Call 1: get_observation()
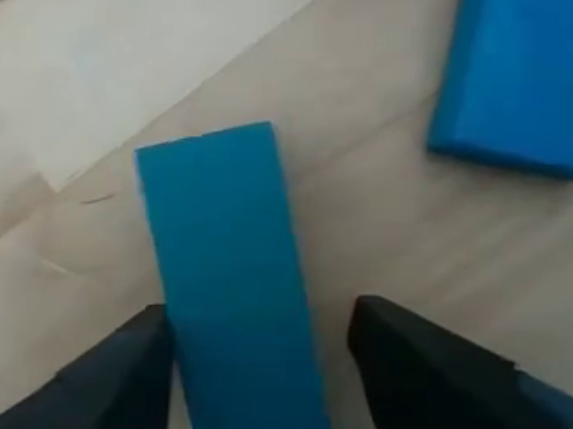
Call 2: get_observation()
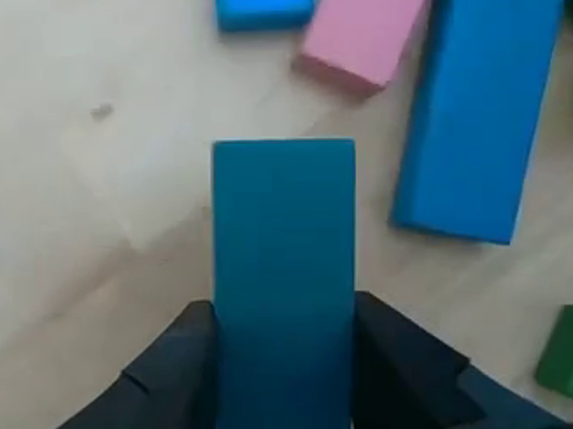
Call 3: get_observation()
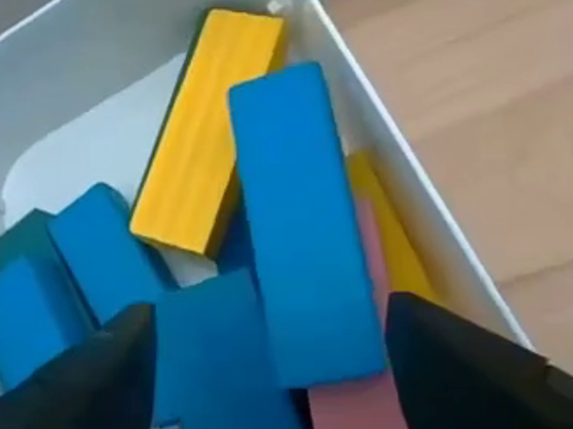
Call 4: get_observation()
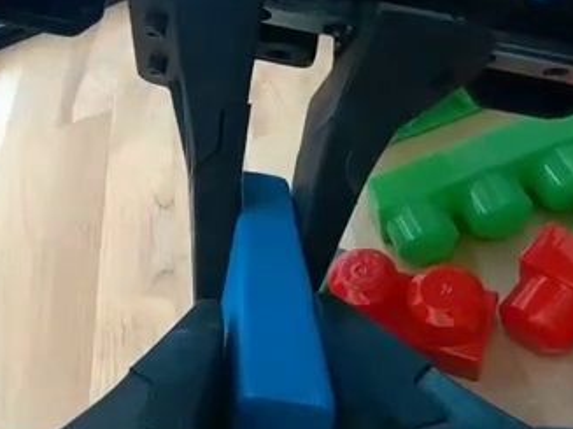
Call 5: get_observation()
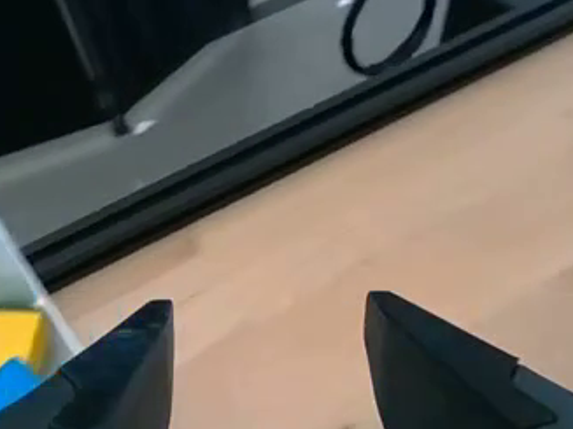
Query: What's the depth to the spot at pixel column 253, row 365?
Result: 9.7 inches
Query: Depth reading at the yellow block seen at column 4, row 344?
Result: 8.6 inches
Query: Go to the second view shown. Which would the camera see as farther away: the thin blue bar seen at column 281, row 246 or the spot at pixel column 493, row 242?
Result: the spot at pixel column 493, row 242
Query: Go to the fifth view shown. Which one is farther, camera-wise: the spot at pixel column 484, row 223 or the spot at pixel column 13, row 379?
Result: the spot at pixel column 484, row 223
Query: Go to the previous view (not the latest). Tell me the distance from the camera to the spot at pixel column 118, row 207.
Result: 13.4 inches
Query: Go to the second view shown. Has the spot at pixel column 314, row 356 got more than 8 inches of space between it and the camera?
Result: nope
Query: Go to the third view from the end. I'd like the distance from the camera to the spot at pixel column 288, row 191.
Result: 5.4 inches
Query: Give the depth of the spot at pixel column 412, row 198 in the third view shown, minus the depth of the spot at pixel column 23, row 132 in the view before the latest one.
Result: -11.0 inches
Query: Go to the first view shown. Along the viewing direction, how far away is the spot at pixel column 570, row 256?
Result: 4.4 inches
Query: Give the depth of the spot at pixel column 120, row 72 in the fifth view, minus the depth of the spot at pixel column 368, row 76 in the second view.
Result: 47.5 inches
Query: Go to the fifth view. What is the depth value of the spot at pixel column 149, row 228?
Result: 11.0 inches
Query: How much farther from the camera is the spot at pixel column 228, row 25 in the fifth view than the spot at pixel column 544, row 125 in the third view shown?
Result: 57.1 inches
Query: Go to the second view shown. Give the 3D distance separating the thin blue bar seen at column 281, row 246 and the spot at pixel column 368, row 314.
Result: 0.7 inches
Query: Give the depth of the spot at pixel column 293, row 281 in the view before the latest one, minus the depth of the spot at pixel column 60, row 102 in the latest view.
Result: -47.8 inches
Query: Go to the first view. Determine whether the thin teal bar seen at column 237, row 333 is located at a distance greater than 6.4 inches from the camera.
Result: nope
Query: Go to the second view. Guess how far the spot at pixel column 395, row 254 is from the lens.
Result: 6.7 inches
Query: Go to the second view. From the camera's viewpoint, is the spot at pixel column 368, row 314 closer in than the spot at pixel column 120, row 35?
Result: yep
